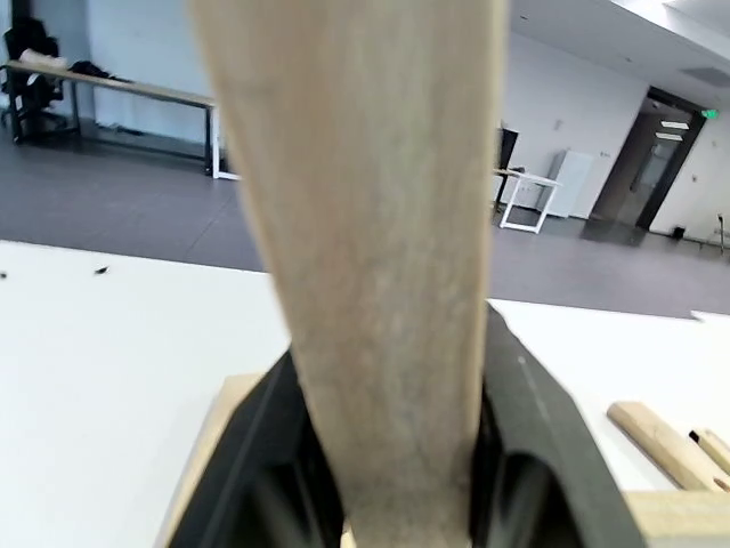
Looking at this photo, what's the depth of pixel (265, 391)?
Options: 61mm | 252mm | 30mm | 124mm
61mm
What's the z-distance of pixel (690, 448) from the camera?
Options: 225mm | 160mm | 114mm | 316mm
316mm
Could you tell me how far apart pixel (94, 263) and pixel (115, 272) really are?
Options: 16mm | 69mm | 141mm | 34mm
34mm
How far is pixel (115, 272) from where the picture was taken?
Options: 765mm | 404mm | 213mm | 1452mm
404mm
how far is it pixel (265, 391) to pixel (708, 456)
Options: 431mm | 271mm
431mm
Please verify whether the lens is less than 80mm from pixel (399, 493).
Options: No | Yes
Yes
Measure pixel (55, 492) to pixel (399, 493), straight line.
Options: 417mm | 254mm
254mm
